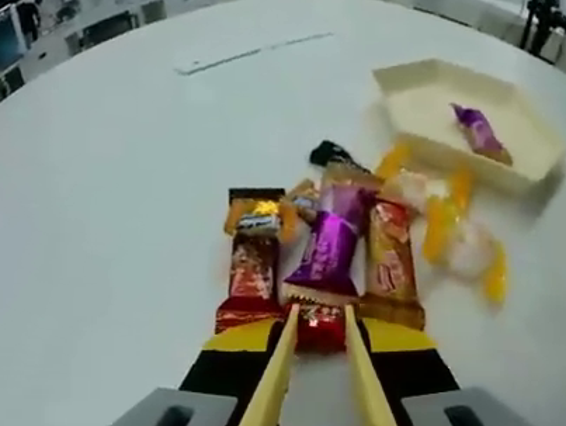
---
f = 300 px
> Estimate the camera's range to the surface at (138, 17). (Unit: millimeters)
2209
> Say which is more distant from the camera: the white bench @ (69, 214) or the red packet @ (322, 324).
white bench
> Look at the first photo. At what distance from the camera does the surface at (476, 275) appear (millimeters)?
145
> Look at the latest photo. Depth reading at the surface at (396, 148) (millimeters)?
201
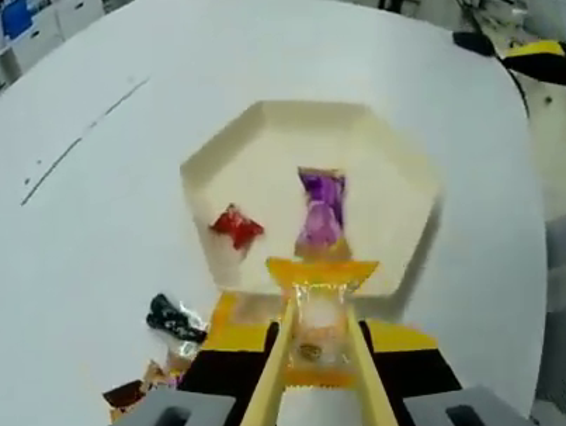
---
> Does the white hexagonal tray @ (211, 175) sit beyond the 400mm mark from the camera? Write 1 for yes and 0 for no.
0
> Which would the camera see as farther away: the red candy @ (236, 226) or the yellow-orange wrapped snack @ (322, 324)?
red candy
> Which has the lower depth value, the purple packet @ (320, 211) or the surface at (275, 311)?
surface at (275, 311)
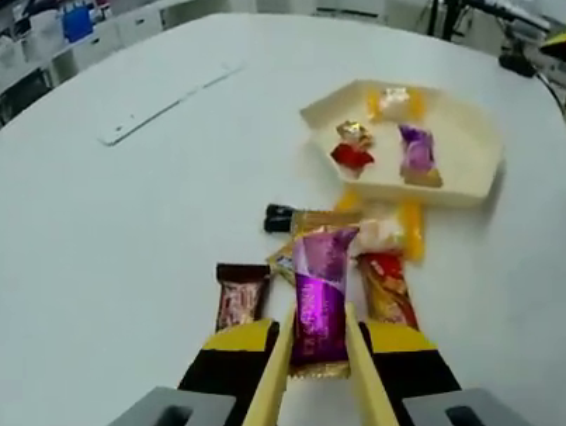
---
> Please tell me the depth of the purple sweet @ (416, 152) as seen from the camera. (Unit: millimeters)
247
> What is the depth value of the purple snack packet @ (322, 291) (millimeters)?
136
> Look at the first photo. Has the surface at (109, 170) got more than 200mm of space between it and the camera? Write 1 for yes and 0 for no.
1
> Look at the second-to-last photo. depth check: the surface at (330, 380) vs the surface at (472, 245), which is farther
surface at (472, 245)
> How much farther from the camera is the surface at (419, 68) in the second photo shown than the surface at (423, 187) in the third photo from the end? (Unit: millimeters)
208
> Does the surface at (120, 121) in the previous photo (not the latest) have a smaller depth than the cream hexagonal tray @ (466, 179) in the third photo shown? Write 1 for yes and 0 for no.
0
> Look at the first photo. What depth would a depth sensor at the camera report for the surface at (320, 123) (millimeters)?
270
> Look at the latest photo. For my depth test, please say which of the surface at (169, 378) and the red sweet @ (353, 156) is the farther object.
red sweet @ (353, 156)
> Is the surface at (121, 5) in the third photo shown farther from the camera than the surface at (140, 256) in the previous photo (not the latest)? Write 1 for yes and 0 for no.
1
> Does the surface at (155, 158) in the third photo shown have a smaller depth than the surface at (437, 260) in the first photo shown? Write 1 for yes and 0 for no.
0
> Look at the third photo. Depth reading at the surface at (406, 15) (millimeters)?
1693
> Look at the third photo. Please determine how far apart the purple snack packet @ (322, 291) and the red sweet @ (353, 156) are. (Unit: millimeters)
158
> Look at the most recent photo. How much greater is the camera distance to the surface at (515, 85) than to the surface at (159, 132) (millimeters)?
58
